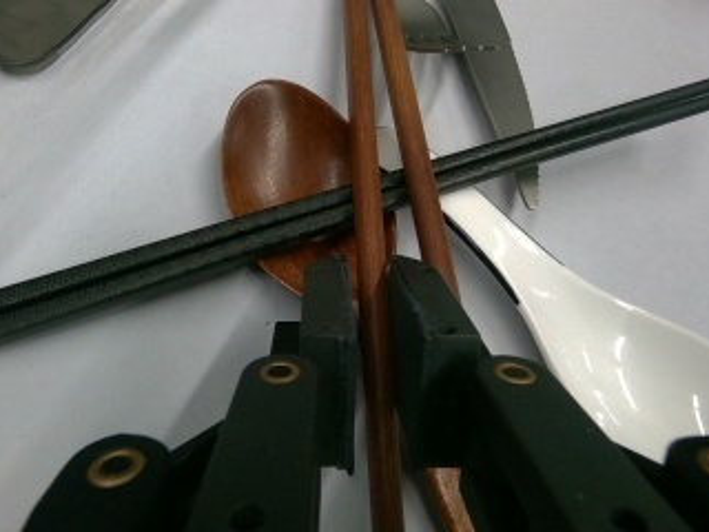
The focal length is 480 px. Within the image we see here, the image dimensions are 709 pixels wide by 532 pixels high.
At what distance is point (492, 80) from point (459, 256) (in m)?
0.066

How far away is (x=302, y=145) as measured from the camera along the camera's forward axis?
0.131m

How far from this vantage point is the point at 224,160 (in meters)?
0.128

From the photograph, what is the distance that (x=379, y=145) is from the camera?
5.18 inches

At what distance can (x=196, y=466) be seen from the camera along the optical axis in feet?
0.206

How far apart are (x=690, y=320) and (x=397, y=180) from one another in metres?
0.098

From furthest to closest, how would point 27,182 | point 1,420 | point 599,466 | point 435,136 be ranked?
point 435,136 > point 27,182 > point 1,420 > point 599,466

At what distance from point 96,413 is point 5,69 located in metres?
0.113

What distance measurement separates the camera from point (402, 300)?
0.088 metres

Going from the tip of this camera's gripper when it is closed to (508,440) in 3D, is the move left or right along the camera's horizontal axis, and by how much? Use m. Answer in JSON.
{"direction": "right", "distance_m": 0.017}

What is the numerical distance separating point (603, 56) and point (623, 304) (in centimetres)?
10.9

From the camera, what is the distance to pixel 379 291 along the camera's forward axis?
97 mm

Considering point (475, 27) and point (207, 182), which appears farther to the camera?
point (475, 27)

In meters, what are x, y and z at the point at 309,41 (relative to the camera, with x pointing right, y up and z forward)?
(-0.016, 0.079, 0.169)

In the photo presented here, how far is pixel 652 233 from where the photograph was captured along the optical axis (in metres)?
0.156

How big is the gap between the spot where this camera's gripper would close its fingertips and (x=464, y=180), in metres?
0.045

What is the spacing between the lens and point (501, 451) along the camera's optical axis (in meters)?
0.063

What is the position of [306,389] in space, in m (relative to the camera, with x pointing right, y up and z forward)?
(-0.007, -0.017, 0.066)

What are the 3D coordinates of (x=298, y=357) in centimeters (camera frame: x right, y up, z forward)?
(-0.9, -1.4, 7.3)

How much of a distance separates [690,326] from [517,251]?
60 millimetres

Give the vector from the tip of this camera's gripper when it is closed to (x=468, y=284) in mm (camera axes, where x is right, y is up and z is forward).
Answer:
(29, 2, 24)

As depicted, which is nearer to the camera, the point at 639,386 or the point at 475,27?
the point at 639,386

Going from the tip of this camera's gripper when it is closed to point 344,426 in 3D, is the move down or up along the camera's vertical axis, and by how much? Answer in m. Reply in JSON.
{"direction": "down", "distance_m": 0.018}

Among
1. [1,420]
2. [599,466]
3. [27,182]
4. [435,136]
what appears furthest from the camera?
[435,136]

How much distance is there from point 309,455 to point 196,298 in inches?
3.17

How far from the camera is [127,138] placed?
0.465ft
